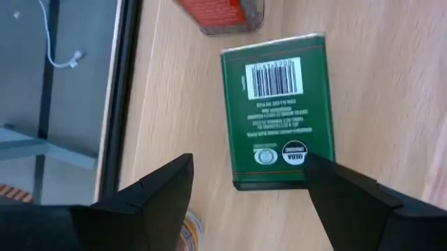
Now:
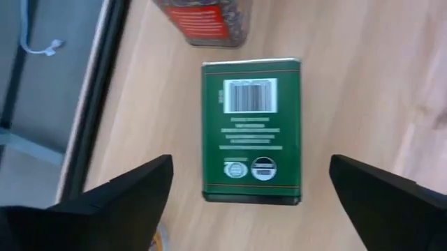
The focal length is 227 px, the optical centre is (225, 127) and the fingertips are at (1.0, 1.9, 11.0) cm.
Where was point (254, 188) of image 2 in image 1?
[286, 174]
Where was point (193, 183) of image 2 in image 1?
[223, 173]
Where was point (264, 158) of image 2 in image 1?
[294, 142]
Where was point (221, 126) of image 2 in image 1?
[247, 113]
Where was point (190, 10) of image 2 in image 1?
out of view
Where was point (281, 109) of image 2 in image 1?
[308, 88]
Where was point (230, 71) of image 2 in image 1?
[250, 55]
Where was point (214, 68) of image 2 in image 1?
[233, 54]
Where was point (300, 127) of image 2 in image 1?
[330, 106]
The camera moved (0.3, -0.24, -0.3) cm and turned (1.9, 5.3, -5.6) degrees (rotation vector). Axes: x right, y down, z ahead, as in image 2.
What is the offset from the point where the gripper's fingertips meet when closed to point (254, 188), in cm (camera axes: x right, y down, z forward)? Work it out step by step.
Match in image 1: (286, 174)
Lens distortion: small
Without the rotation = (286, 174) rotated by (-1.9, -5.3, 5.6) degrees = (259, 186)
Disparity in x = 259 − 254 = 5 px, too small to triangulate
Depth ≈ 12.5 cm
Right of the camera = (x − centre x) × depth ÷ focal length = (254 − 225) × 12.5 ÷ 227 = 1.6 cm
Down from the camera = (y − centre y) × depth ÷ focal length = (188 − 127) × 12.5 ÷ 227 = 3.4 cm
From the fingertips = (right, down, depth) − fingertips = (1.6, 3.4, 12.5) − (1.0, 1.9, 11.0) = (0.6, 1.5, 1.5) cm
Is that point where the fingertips would close? no
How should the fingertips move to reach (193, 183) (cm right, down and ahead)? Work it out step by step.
Match in image 1: (223, 173)
Lens distortion: small
Without the rotation = (223, 173) rotated by (-1.9, -5.3, 5.6) degrees = (197, 180)
Disparity in x = 197 − 193 = 4 px, too small to triangulate
Depth ≈ 16.5 cm
Right of the camera = (x − centre x) × depth ÷ focal length = (193 − 225) × 16.5 ÷ 227 = -2.3 cm
Down from the camera = (y − centre y) × depth ÷ focal length = (183 − 127) × 16.5 ÷ 227 = 4.1 cm
From the fingertips = (right, down, depth) − fingertips = (-2.3, 4.1, 16.5) − (1.0, 1.9, 11.0) = (-3.3, 2.2, 5.5) cm
Is that point where the fingertips would close? no
